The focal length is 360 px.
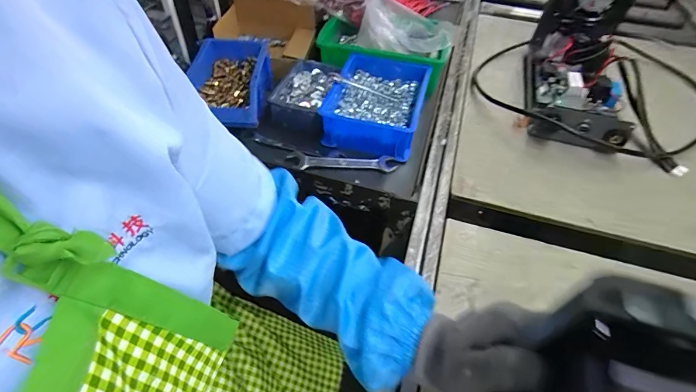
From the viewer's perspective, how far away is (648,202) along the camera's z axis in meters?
0.50

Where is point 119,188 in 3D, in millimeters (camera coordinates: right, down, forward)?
(-119, -4, 187)

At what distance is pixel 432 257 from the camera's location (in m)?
0.46

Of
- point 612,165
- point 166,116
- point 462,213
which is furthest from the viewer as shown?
point 612,165

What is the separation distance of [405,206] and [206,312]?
12.75 inches

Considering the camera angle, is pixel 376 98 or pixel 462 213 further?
pixel 376 98

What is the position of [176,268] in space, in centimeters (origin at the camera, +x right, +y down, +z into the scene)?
(-11.4, 4.9, 23.9)

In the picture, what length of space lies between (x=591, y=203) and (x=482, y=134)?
0.639 feet

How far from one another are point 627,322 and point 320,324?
233mm

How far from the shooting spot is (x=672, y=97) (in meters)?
0.74

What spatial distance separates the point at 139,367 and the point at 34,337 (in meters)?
0.05

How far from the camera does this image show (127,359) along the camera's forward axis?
194 mm

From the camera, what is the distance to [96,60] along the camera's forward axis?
18.1 cm

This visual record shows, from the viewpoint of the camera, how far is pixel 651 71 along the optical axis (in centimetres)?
74.9

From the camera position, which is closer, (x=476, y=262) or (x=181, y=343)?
(x=181, y=343)

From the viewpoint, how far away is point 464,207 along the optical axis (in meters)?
0.51

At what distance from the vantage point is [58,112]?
0.16m

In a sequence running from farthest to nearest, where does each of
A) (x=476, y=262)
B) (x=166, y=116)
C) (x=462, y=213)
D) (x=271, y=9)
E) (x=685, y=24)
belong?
1. (x=685, y=24)
2. (x=271, y=9)
3. (x=462, y=213)
4. (x=476, y=262)
5. (x=166, y=116)

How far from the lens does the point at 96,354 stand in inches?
6.82

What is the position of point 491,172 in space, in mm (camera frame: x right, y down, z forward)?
(221, -35, 550)

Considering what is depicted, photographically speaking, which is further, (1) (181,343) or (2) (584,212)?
(2) (584,212)

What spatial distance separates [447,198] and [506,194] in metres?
0.09

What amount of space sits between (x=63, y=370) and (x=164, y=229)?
0.08 metres
